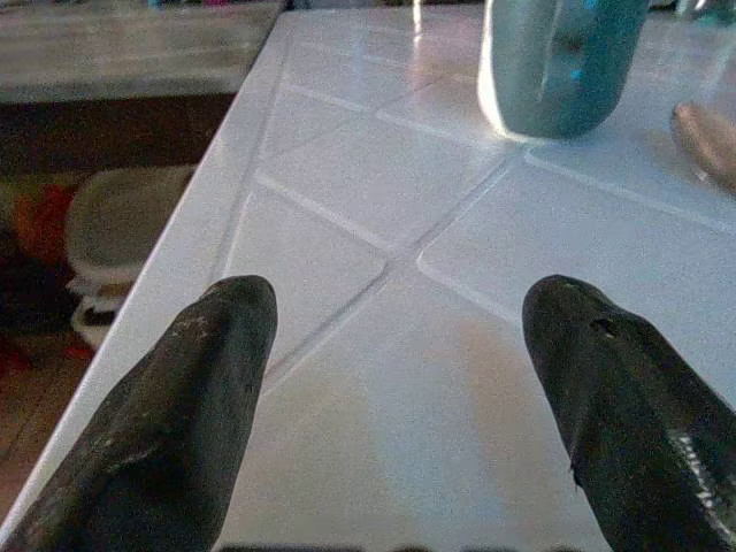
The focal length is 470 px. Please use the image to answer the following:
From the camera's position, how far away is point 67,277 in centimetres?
92.6

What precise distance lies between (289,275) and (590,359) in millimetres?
117

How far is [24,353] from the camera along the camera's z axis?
3.111 ft

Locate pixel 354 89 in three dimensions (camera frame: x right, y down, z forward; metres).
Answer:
(-0.014, -0.136, 0.339)

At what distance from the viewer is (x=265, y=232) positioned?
192 mm

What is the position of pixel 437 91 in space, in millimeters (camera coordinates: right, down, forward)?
(45, -130, 328)

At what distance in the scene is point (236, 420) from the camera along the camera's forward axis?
0.077m

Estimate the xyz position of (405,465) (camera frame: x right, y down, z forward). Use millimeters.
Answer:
(8, 45, 112)

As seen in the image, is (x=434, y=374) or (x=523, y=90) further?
(x=523, y=90)

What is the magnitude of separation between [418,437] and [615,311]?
0.196ft

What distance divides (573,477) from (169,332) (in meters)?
0.093

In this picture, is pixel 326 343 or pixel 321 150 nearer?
pixel 326 343

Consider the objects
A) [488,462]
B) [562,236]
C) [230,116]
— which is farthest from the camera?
[230,116]

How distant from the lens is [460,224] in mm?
196

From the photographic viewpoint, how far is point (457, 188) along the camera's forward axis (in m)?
0.221

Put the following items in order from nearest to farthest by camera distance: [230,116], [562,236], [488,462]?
[488,462]
[562,236]
[230,116]

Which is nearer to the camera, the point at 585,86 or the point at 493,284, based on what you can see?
the point at 493,284

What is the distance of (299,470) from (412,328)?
0.057 meters

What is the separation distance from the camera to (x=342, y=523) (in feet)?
0.332

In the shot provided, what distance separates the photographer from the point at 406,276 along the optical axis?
0.558ft

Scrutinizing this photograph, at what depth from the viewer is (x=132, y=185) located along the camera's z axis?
0.879m

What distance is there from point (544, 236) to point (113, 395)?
0.547ft

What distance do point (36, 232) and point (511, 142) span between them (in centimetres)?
95.9
